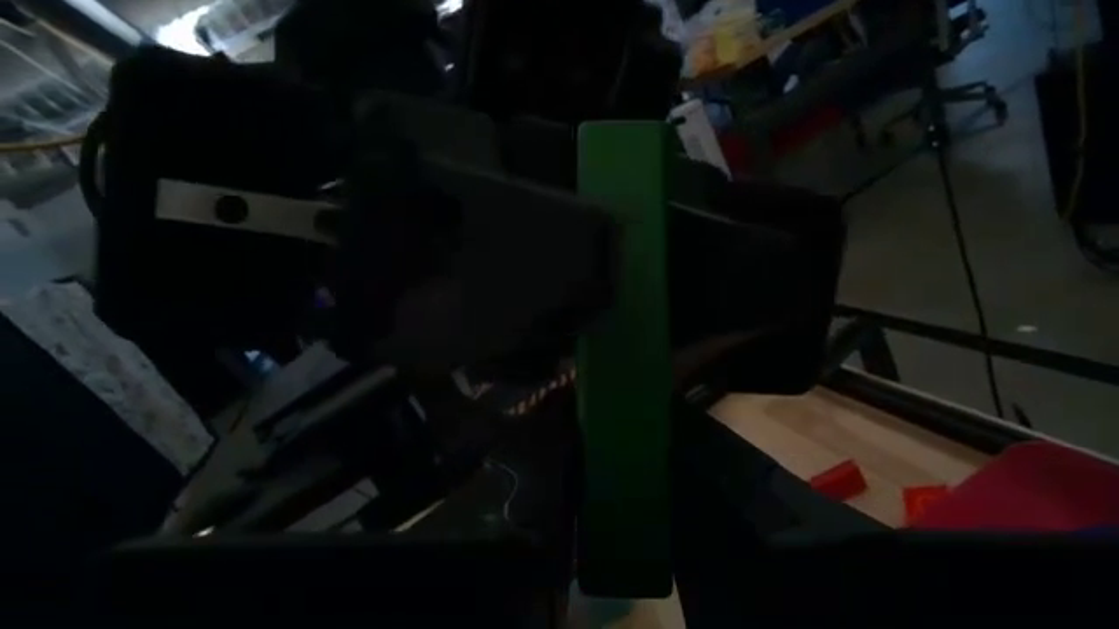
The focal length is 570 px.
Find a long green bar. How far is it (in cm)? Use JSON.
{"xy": [623, 381], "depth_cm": 8.8}
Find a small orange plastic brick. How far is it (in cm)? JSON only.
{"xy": [841, 483], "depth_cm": 49.0}
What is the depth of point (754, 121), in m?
2.995
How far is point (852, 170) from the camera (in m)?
3.487
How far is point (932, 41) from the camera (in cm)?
316.2
